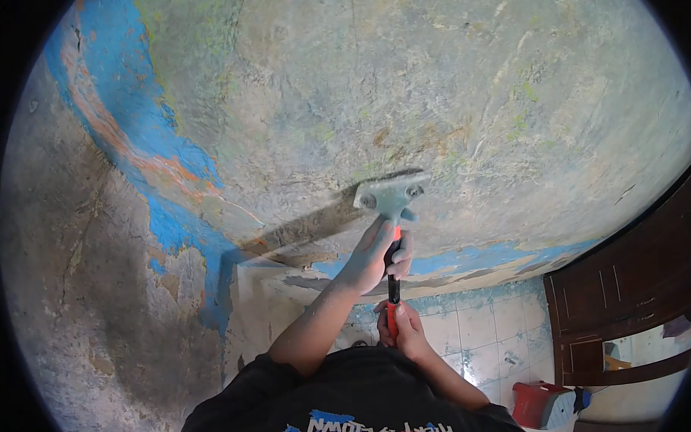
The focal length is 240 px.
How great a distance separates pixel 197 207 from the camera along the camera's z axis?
343 mm

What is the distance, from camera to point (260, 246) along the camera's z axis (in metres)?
0.51

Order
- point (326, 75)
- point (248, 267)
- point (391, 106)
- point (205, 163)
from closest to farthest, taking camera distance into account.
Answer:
point (326, 75)
point (391, 106)
point (205, 163)
point (248, 267)

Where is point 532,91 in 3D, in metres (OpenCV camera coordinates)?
(0.191, -0.133, 0.158)

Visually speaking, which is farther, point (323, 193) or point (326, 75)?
point (323, 193)

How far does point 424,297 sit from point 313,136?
150.1 centimetres

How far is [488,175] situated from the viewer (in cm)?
29.2

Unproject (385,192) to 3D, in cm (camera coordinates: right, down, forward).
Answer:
(5.0, -3.0, 29.5)

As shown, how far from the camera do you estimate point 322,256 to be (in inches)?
22.65

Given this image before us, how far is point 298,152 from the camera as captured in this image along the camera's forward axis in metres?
0.25

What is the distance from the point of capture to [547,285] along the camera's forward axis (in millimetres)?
1396

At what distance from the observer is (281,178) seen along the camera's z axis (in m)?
0.29

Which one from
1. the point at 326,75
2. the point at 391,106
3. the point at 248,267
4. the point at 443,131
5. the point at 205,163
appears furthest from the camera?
the point at 248,267

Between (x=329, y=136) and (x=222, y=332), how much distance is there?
21.29 inches

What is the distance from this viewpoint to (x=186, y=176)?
0.27m

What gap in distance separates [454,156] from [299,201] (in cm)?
22.4

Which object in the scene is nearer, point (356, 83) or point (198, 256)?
point (356, 83)

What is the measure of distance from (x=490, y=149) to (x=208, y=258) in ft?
1.95

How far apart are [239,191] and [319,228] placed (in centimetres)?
16.6

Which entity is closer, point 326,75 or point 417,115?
point 326,75

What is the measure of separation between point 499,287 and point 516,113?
1.75 meters

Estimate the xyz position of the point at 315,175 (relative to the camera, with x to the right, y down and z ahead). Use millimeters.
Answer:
(-38, -51, 291)

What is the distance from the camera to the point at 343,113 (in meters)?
0.21
